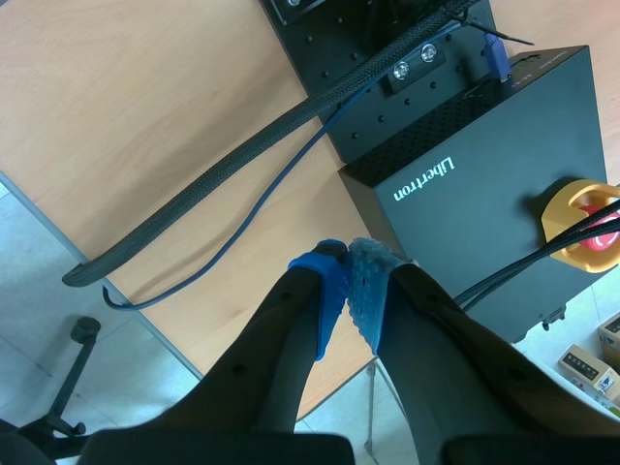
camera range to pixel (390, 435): 62.5 in
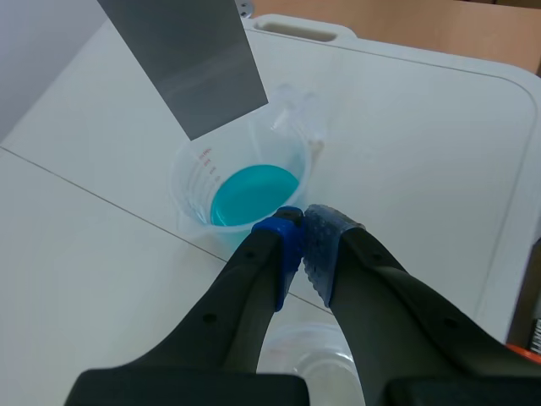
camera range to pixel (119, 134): 14.3 in
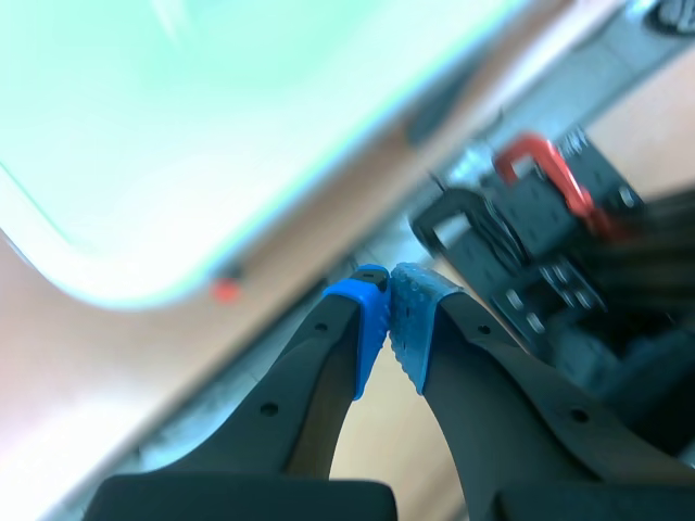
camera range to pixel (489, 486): 3.1 in
